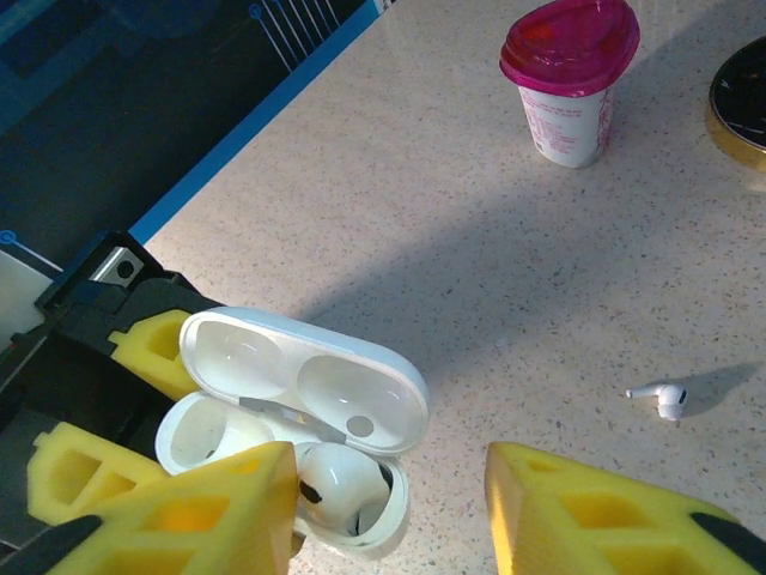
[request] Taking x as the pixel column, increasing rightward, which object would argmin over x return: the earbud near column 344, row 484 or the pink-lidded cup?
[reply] the earbud
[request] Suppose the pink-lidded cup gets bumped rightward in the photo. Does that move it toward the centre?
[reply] no
